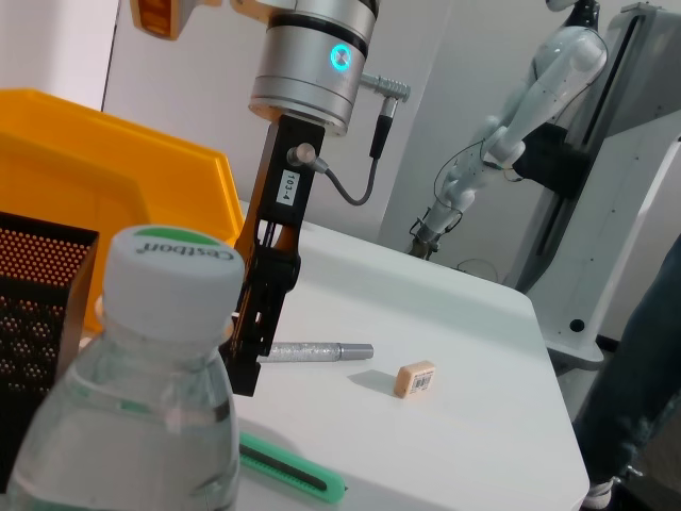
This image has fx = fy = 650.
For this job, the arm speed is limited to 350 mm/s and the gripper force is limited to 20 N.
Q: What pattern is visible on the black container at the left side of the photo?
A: The black container has a pattern of many small holes.
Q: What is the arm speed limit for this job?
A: 350 mm/s
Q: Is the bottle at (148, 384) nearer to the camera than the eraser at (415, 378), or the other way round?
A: The bottle.
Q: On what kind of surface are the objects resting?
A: The objects are resting on a smooth white tabletop.
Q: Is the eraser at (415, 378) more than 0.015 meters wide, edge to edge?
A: Yes.
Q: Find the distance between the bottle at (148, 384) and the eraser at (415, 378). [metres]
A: Roughly 0.346 meters.
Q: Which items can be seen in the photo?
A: The photo shows a clear bottle, a yellow-orange bin, a black perforated container, a green cutter, a pen-like object, a small tan block, robot arms and part of a person's leg.
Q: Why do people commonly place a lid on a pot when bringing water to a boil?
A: A lid traps heat and steam, so the water boils sooner.
